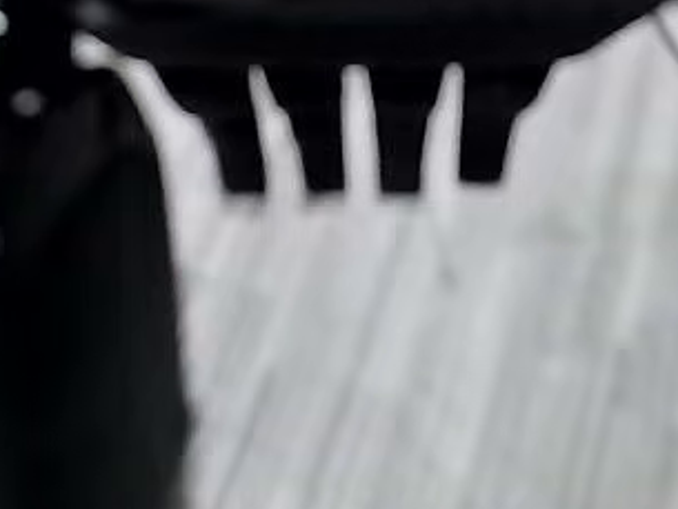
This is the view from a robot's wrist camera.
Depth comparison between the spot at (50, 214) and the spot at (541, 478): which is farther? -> The spot at (541, 478)
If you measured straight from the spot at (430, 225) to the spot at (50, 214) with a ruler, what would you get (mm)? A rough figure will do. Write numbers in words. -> Six hundred eleven millimetres
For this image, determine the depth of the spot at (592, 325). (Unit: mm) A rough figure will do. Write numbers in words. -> Six hundred one millimetres
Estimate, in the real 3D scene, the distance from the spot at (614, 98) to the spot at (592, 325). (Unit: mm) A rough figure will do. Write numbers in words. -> Two hundred thirty-five millimetres
